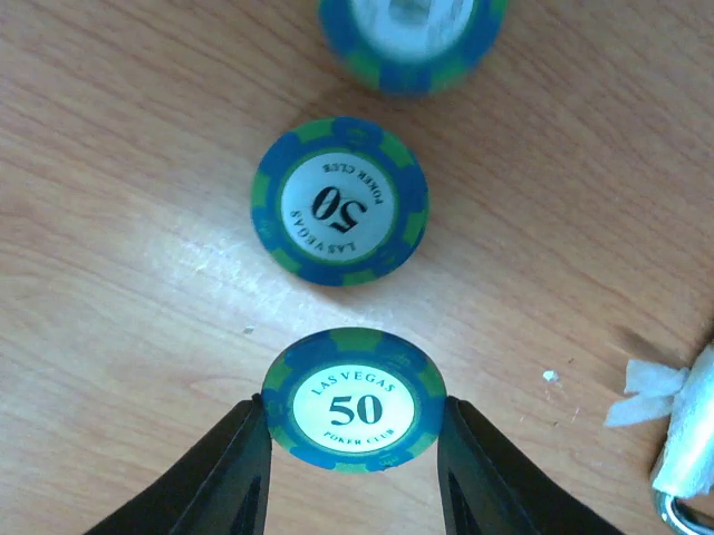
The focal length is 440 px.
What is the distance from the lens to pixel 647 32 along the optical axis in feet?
0.319

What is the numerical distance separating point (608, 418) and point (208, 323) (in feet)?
0.408

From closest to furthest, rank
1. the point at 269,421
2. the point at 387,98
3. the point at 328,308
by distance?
the point at 269,421, the point at 387,98, the point at 328,308

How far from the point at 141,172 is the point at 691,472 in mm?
187

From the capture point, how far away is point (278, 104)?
4.03 inches

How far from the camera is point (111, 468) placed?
0.500ft

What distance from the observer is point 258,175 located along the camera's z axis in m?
0.097

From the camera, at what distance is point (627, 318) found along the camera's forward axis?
0.425 ft

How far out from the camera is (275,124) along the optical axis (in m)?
0.104

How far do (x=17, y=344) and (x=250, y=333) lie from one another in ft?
0.232

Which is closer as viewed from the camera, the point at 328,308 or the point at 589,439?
the point at 328,308

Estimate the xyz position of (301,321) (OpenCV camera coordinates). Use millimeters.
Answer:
(-15, 15, 128)

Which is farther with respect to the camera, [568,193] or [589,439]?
[589,439]

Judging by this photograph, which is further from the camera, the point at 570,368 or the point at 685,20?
the point at 570,368

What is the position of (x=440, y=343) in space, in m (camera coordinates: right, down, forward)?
(0.026, 0.022, 0.132)

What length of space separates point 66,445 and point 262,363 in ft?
0.255

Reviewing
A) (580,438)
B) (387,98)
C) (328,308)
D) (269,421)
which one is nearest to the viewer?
(269,421)

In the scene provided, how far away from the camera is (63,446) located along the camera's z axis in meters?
0.148

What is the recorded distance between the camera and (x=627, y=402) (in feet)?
0.432

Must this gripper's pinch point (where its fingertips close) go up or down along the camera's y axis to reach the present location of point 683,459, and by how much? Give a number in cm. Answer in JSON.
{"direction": "down", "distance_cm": 2.6}

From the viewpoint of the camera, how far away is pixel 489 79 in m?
0.101

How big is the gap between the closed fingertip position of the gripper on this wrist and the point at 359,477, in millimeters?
73

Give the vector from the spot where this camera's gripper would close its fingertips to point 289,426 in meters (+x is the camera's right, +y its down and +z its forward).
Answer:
(-0.014, -0.002, -0.006)

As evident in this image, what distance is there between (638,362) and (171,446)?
0.151m

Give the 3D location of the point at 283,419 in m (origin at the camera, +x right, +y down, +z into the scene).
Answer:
(-0.014, 0.030, 0.088)

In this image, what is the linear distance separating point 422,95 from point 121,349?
112mm

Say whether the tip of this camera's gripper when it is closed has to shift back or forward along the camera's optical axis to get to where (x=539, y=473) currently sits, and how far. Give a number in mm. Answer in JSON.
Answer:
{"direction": "back", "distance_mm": 34}
